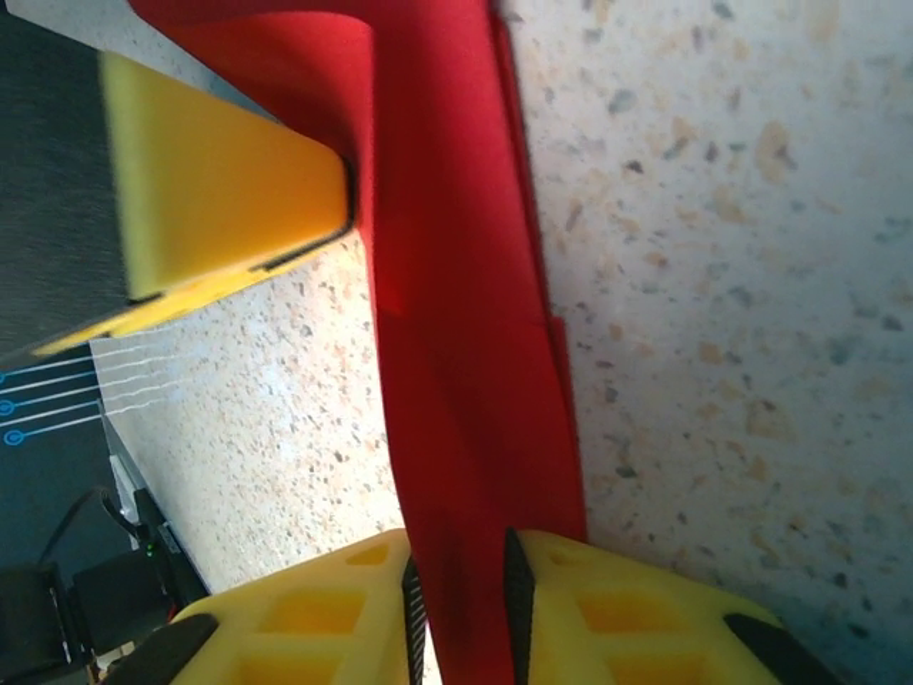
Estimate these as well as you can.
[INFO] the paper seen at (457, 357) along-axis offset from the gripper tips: 1.8 cm
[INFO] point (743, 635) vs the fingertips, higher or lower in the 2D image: lower
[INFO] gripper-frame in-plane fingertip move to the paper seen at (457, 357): left by 0.2 cm; up by 2.8 cm
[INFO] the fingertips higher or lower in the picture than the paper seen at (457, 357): lower
